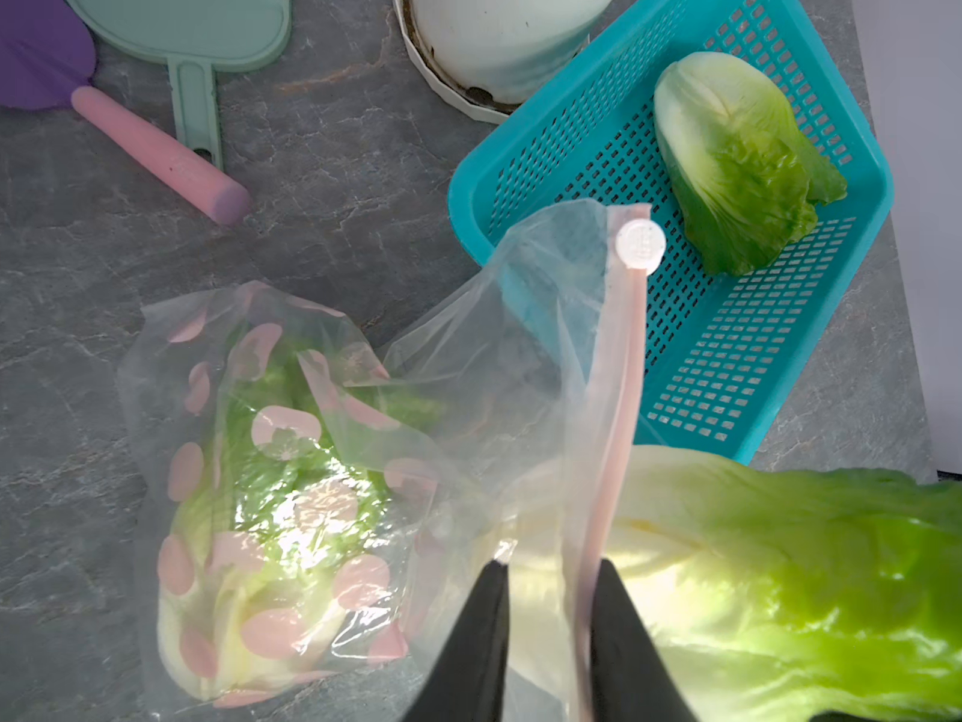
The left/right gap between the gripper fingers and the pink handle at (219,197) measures 19 cm to the left.
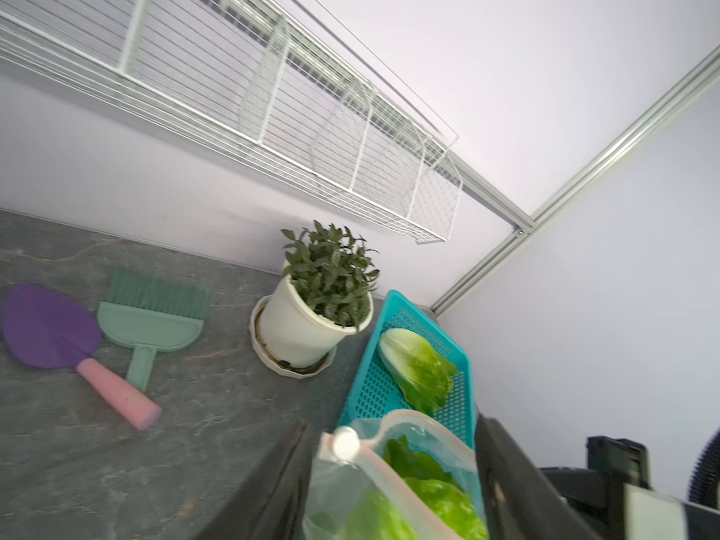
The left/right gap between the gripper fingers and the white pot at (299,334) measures 14 cm to the left.
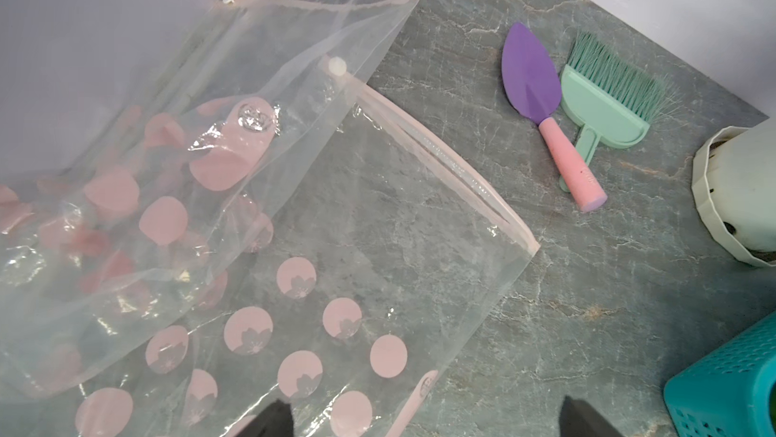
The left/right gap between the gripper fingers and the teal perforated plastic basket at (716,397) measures 24 cm to the right.
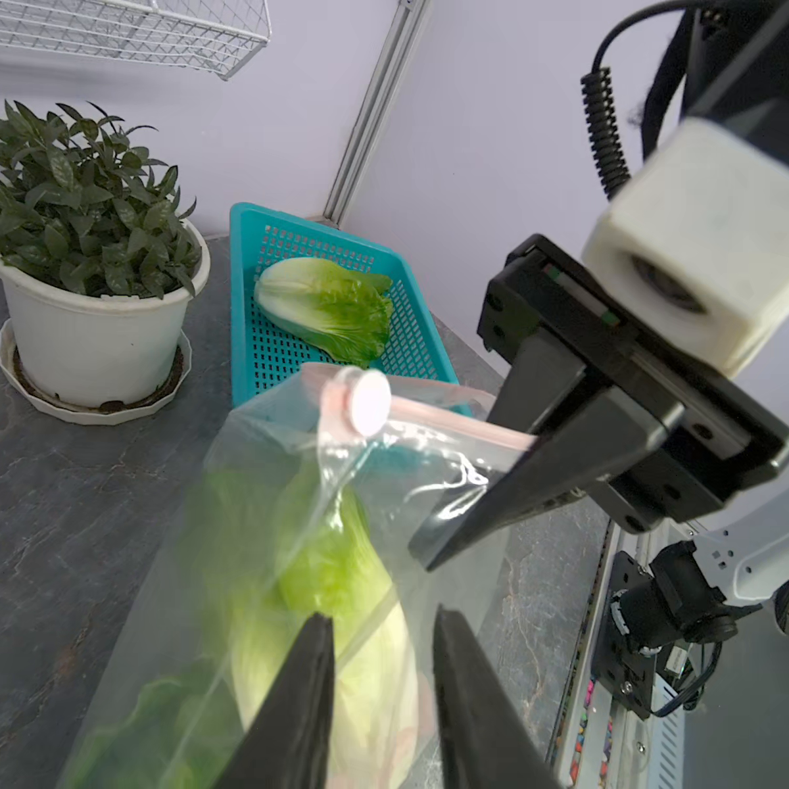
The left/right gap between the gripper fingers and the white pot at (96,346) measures 23 cm to the left.
